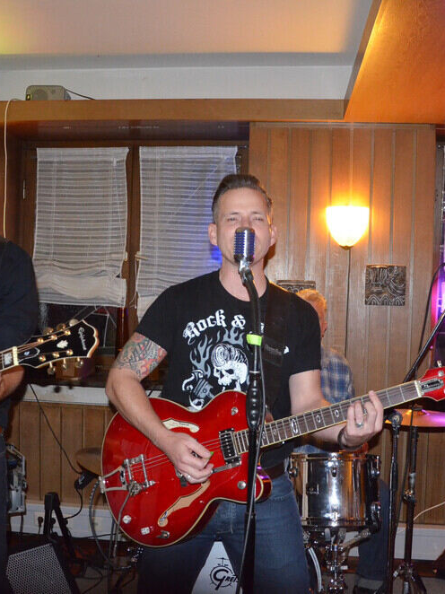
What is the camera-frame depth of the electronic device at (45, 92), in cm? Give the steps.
Edge pixels: (25, 93), (69, 93)
Real span across the line of sight ≈ 23.6 cm
Span in the image = 69 − 25 = 44 px
Focal length ≈ 670 px
Distance from the camera = focal length × real span ÷ span in the image = 670 × 23.6 ÷ 44 = 359.4 cm
